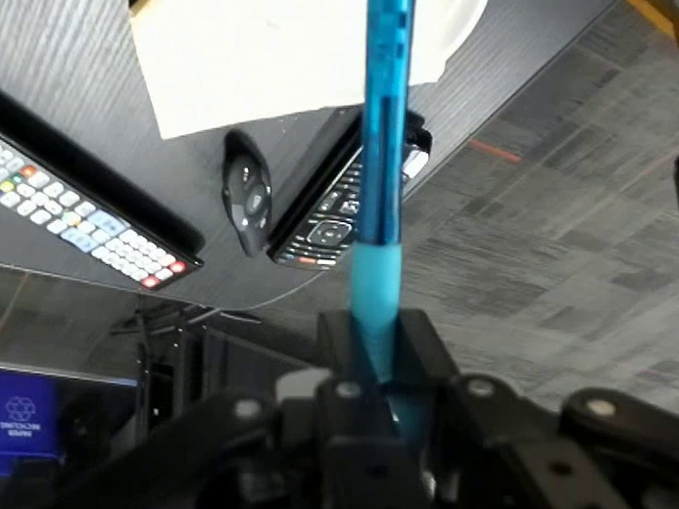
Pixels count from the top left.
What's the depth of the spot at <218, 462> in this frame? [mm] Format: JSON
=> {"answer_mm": 104}
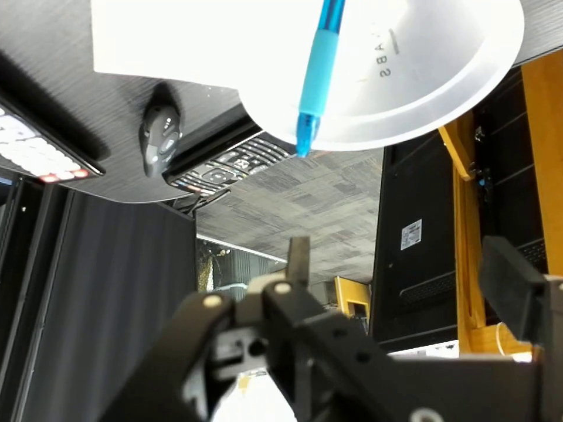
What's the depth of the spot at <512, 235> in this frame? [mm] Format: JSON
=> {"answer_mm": 901}
